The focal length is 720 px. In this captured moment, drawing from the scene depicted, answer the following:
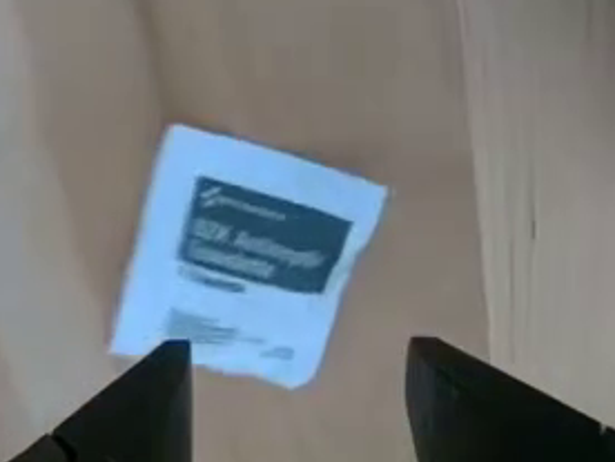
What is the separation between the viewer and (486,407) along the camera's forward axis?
83 millimetres

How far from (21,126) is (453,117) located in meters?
0.096

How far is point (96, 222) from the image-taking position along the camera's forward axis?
6.23 inches

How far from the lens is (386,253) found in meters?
0.175

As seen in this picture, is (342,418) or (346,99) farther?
(342,418)

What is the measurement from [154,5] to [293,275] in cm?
6.8

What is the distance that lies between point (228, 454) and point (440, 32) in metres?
0.113

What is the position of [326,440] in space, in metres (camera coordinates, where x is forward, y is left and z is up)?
(0.186, -0.004, -0.054)

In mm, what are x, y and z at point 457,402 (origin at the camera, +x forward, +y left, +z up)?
(89, -18, -21)

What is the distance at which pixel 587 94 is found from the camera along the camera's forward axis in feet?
0.572

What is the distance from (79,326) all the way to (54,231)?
0.078ft

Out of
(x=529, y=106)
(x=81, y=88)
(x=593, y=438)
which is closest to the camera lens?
(x=593, y=438)

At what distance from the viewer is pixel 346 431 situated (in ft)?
0.612

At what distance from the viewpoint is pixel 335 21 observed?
0.516ft

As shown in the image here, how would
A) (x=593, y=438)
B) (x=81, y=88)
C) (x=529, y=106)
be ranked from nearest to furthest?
(x=593, y=438), (x=81, y=88), (x=529, y=106)

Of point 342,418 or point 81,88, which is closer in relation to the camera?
point 81,88

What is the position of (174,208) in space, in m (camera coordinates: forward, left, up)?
(0.161, 0.030, 0.005)

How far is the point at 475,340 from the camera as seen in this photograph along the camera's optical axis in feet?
0.613

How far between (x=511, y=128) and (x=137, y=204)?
3.45 inches

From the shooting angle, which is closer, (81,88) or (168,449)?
(168,449)

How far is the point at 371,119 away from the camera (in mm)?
165

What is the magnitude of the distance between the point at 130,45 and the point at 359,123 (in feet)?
0.175

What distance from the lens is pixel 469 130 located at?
0.560 feet
